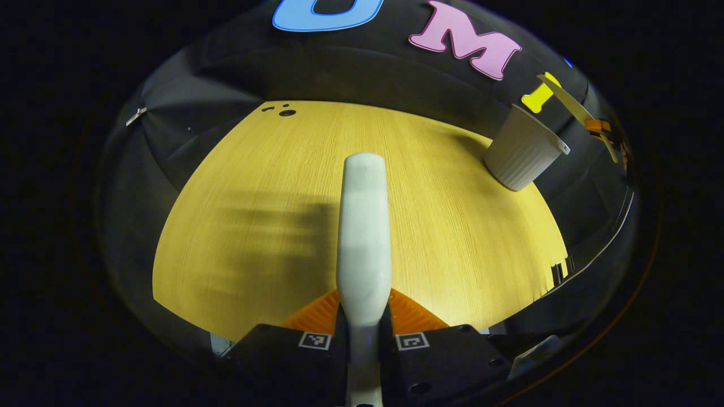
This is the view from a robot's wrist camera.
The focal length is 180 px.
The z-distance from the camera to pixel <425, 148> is 38.1 centimeters.
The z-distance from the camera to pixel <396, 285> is 19.7 centimeters.
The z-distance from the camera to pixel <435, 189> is 30.5 centimeters.
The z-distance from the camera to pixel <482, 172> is 37.9 centimeters.
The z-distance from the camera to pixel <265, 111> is 38.6 centimeters.
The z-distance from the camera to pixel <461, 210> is 28.7 centimeters.
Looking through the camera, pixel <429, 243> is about 23.8 centimeters away.
